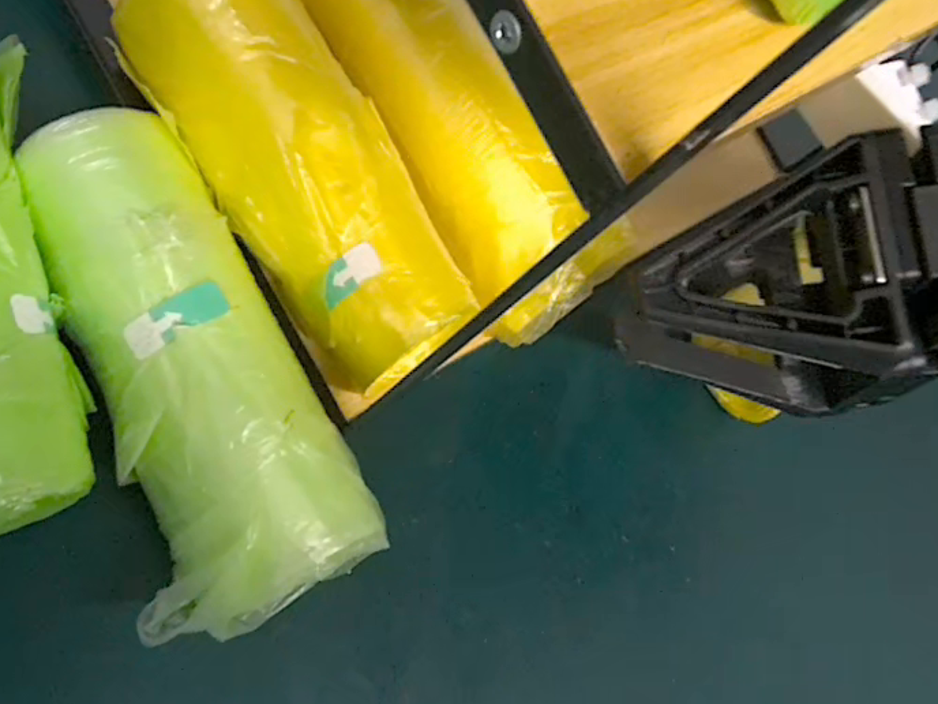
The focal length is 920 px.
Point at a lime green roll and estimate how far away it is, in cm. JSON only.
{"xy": [233, 450], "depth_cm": 24.2}
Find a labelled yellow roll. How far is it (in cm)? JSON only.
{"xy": [225, 52], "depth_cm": 26.3}
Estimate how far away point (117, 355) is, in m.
0.247
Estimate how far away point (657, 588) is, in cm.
35.9
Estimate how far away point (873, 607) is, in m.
0.414
